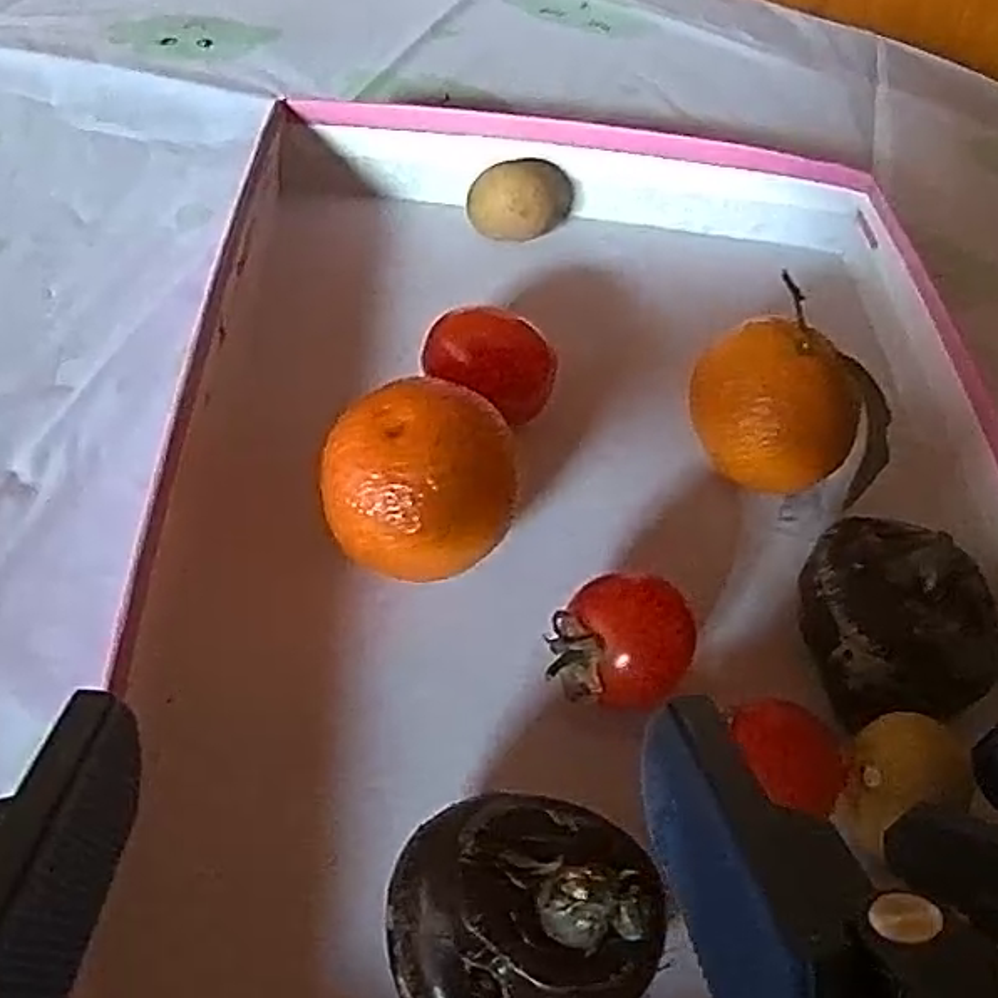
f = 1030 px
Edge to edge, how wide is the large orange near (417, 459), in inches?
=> 1.5 inches.
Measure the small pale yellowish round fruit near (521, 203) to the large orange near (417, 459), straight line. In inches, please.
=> 4.8 inches.
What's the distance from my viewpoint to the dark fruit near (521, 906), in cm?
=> 14.2 centimetres.
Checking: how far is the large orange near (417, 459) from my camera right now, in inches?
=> 7.4 inches.
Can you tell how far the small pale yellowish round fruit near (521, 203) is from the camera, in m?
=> 0.283 metres.
